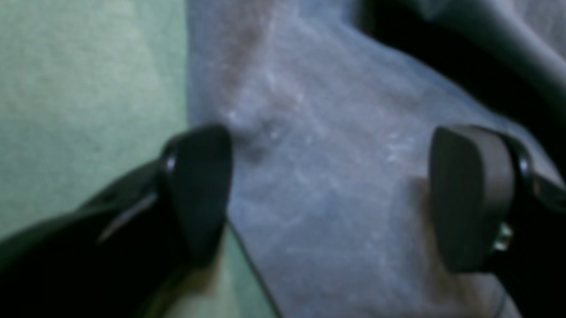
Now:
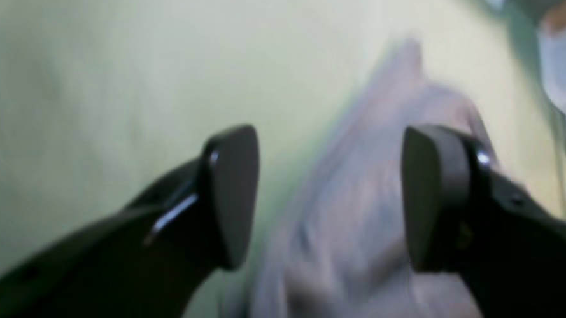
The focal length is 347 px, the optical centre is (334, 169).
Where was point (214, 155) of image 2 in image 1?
on the gripper
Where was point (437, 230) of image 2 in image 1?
on the gripper
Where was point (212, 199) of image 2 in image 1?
on the gripper
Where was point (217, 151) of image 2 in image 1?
on the gripper
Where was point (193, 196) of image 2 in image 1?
on the gripper
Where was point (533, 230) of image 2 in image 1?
on the gripper
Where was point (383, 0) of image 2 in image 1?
out of view
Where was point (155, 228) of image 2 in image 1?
on the gripper
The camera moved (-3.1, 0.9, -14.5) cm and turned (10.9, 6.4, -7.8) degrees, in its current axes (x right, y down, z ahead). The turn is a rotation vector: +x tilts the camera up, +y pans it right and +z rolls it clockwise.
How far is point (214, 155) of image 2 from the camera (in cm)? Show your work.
In image 1: it moves with the camera, so can't triangulate
Estimated depth ≈ 8.7 cm
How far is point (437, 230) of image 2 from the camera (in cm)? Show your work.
In image 1: it moves with the camera, so can't triangulate
Estimated depth ≈ 8.7 cm
